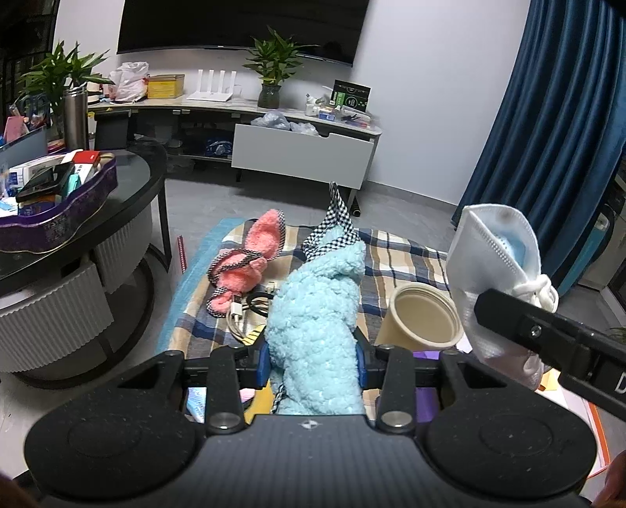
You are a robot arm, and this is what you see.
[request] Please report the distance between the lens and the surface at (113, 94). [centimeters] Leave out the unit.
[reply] 102.6
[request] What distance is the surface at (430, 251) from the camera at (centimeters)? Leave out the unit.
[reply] 56.4
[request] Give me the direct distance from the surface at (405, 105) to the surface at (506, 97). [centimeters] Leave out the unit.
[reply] 60.8
